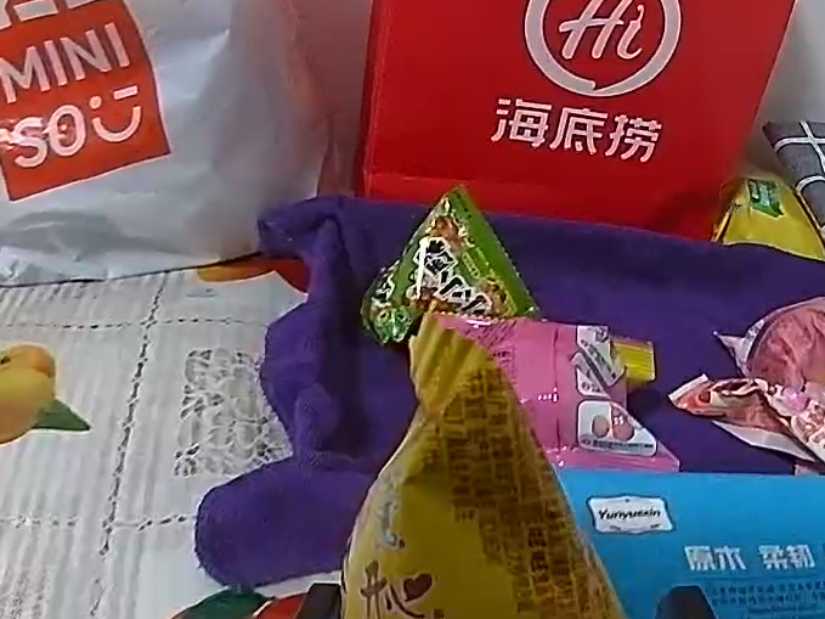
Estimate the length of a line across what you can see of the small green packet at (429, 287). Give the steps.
Real size ≈ 7.4 cm
Opposite edges: (364, 326), (501, 245)
Size in the image = sqrt((501 - 364)^2 + (326 - 245)^2) = 159 px
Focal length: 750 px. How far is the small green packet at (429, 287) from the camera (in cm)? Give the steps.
Depth = focal length * real size / size in the image = 750 * 7.4 / 159 = 34.9 cm
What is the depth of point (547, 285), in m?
0.43
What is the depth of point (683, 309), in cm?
43.8
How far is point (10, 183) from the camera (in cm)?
29.6
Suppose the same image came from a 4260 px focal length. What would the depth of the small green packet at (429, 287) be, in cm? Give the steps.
Depth = focal length * real size / size in the image = 4260 * 7.4 / 159 = 198.3 cm
